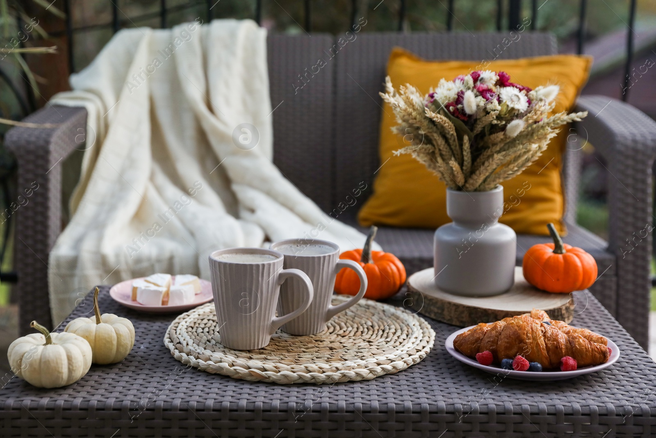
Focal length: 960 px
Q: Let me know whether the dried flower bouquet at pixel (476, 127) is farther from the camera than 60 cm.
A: Yep
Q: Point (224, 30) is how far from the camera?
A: 2.212 m
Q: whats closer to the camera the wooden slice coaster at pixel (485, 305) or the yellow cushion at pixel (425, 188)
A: The wooden slice coaster
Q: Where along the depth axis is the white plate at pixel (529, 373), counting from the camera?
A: 1.177 m
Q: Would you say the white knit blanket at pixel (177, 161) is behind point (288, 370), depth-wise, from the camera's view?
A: Yep
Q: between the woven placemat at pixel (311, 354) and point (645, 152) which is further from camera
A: Point (645, 152)
